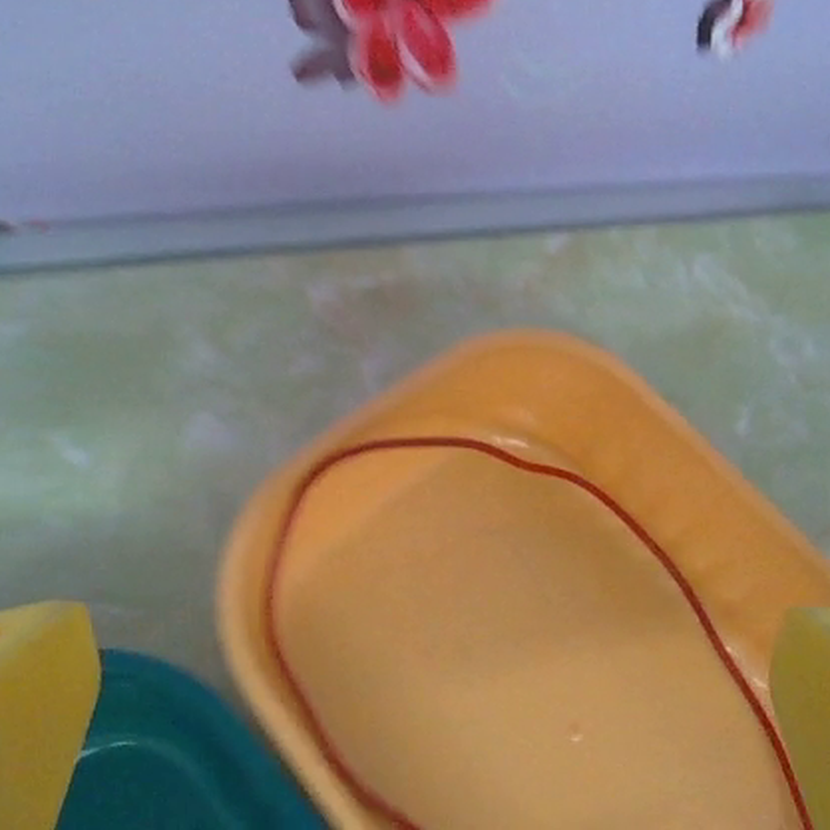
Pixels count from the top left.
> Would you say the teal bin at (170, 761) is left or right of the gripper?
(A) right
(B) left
(B)
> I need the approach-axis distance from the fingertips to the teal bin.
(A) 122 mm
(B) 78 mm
(B)
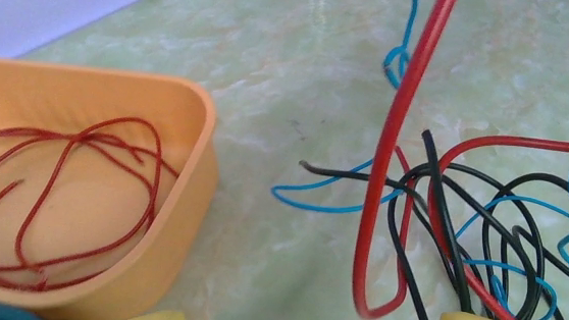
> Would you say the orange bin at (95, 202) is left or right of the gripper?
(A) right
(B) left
(B)
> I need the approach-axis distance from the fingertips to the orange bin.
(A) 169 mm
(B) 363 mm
(A)
